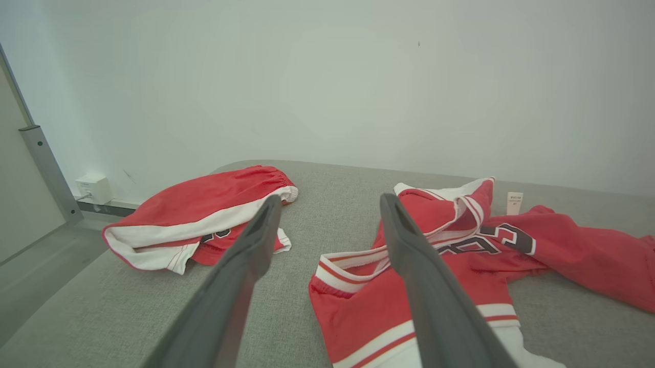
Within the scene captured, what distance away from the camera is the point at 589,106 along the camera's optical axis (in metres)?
0.54

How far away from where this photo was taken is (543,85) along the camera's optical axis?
1.758ft

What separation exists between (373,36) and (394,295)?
0.55 meters

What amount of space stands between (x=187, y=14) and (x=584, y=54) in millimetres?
896

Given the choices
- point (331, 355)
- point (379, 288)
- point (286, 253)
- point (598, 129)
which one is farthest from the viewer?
point (598, 129)

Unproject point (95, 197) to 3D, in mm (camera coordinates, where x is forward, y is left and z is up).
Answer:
(798, 779, -7)

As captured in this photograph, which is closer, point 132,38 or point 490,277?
point 490,277

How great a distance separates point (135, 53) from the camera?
61.9 centimetres

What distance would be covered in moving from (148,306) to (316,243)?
0.17 m

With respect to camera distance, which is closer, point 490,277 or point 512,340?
point 512,340

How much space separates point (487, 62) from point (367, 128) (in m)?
0.30

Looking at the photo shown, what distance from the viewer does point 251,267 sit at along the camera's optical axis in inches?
3.09

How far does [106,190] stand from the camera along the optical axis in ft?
2.69

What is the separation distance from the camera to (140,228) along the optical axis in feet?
0.80

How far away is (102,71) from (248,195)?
70.1cm

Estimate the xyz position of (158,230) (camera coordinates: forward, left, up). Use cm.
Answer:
(25.2, 17.5, -3.6)

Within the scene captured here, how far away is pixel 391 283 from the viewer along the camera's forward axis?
21.7cm

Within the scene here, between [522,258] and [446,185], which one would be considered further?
[446,185]

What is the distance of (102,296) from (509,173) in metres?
0.82

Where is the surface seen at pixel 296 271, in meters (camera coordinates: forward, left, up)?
(0.258, 0.033, -0.079)

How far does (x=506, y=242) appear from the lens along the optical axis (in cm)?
24.5

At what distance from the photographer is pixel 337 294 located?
0.20m

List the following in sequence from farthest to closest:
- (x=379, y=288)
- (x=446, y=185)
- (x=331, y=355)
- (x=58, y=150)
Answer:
1. (x=58, y=150)
2. (x=446, y=185)
3. (x=379, y=288)
4. (x=331, y=355)
